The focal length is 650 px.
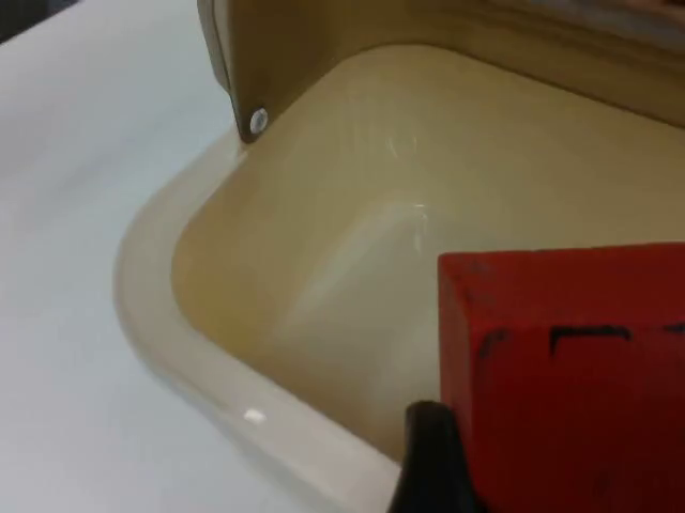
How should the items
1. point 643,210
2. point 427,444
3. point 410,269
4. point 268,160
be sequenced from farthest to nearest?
point 410,269 > point 643,210 > point 268,160 > point 427,444

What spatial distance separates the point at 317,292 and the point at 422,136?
11.8 cm

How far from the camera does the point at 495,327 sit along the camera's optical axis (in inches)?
3.60

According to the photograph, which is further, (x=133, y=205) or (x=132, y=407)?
(x=133, y=205)

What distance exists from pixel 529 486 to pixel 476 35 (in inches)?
11.86

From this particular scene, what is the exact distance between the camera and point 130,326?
10.31 inches

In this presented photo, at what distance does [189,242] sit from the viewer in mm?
300

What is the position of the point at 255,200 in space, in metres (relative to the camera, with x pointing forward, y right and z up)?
(0.339, -0.045, 0.039)

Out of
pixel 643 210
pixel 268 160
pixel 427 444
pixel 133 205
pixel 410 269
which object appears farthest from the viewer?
pixel 133 205

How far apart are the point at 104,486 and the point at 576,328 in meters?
0.318

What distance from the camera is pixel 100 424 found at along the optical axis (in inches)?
14.59

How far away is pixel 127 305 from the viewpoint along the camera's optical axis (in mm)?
266

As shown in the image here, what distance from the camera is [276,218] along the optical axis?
0.363 m

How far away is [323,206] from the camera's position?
1.316ft

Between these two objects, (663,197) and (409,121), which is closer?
(663,197)

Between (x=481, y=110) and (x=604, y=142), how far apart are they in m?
0.070

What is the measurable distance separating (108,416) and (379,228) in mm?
206

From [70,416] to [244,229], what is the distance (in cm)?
15.2

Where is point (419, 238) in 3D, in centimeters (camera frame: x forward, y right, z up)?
(43.9, 5.2, 2.5)

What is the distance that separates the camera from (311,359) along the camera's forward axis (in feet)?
1.264

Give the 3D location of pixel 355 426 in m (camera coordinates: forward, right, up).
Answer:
(0.358, 0.008, -0.084)

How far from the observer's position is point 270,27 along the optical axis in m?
0.286

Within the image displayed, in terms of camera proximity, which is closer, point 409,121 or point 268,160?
point 268,160
